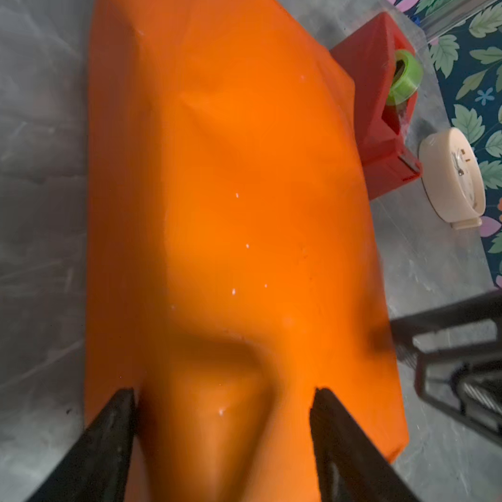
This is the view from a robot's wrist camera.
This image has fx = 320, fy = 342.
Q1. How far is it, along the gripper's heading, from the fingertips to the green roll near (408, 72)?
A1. 23.9 centimetres

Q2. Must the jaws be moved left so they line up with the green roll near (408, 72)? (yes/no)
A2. No

